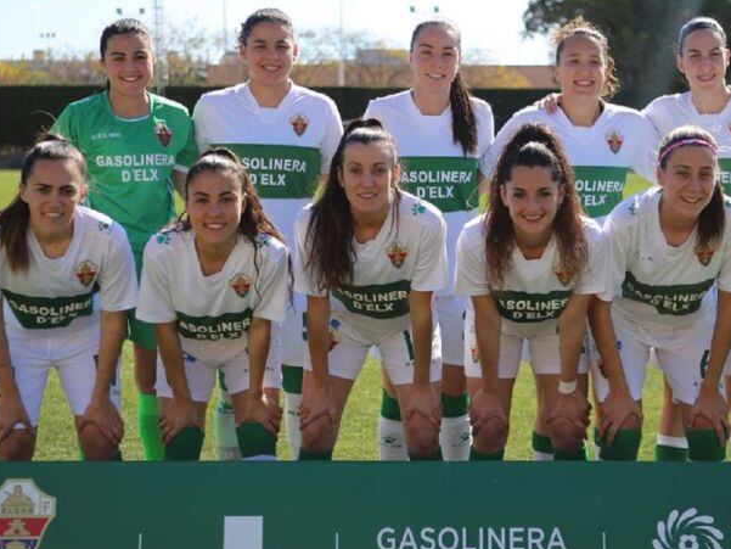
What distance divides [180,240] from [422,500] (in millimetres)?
1478

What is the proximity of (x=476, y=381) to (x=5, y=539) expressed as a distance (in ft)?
6.61

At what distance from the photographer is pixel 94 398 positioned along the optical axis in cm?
450

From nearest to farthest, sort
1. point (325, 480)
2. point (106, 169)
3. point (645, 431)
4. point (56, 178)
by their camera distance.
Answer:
1. point (325, 480)
2. point (56, 178)
3. point (106, 169)
4. point (645, 431)

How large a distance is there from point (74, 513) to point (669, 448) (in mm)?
2519

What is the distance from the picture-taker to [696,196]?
14.4 ft

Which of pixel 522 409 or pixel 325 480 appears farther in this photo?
pixel 522 409

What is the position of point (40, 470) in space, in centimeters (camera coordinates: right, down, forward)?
(-102, 62, 376)

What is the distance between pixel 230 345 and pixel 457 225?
1304 mm

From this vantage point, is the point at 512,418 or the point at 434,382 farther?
the point at 512,418

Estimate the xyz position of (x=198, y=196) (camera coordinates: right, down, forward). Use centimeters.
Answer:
(-62, -29, 442)

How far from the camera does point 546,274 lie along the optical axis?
4.45 m

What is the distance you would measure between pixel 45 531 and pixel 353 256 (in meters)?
1.54

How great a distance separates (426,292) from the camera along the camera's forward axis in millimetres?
4592

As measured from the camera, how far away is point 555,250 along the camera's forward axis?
14.5 ft

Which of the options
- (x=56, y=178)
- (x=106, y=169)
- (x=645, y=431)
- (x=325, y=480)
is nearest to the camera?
(x=325, y=480)

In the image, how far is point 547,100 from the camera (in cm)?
541

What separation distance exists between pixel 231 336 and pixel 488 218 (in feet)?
3.67

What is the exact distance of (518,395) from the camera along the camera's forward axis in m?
7.61

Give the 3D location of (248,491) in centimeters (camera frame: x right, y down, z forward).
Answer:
(-37, 69, 375)

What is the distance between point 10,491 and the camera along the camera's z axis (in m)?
3.74

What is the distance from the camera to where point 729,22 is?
47.7 meters

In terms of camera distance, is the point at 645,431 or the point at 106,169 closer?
the point at 106,169
